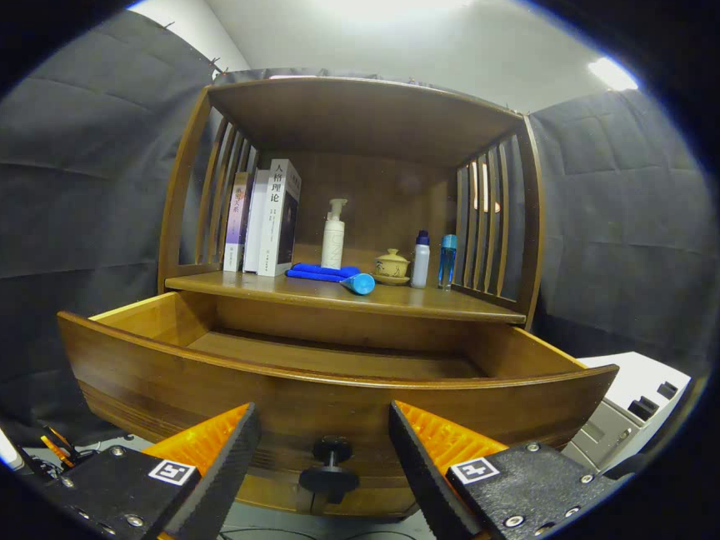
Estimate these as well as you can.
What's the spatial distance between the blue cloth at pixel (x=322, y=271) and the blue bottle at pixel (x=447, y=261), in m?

0.287 m

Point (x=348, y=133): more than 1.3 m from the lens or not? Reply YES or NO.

NO

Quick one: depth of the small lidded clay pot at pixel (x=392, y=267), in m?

0.562 m

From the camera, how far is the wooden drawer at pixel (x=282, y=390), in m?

0.131 m

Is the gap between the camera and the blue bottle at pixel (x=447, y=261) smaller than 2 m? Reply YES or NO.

YES

